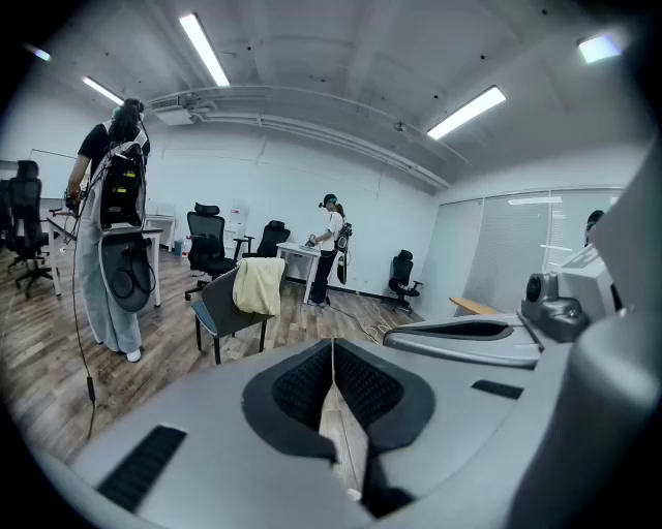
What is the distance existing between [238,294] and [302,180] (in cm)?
270.3

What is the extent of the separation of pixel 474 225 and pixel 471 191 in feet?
2.253

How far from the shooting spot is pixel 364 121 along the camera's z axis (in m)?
2.320

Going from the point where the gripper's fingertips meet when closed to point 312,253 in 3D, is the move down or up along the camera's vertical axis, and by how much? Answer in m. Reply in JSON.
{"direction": "up", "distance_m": 0.185}

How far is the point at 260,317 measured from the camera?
785 millimetres

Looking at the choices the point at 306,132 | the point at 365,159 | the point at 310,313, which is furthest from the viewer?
the point at 365,159

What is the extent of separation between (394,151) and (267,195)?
2597 millimetres

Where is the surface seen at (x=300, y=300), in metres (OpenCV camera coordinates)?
(-0.472, 0.536, 2.229)

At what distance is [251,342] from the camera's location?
1120 mm

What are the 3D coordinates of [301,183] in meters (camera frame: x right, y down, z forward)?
(-0.573, -1.488, 2.658)

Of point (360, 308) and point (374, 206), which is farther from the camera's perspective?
point (374, 206)

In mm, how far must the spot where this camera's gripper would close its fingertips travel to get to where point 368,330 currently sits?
1942

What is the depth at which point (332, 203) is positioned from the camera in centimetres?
206.6

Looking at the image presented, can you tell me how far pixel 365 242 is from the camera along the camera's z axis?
298.8cm

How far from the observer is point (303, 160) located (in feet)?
8.551

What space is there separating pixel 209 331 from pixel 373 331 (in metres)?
1.742

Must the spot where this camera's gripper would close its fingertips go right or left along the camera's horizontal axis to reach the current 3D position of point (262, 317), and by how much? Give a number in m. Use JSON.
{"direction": "left", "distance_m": 0.400}

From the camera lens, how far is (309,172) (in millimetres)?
2655

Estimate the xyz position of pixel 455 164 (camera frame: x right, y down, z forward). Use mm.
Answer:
(2647, -2140, 2499)

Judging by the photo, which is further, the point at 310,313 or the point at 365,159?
the point at 365,159

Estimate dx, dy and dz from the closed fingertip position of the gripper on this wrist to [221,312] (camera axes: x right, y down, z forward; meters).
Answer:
(-0.469, 0.150, 0.444)

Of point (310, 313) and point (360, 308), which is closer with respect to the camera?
point (310, 313)

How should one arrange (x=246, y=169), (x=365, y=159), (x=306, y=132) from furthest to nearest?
(x=365, y=159), (x=246, y=169), (x=306, y=132)

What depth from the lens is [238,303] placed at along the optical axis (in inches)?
21.24

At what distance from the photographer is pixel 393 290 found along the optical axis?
298.4cm

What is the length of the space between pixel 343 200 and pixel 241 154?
87.07 inches

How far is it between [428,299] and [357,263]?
5.171 ft
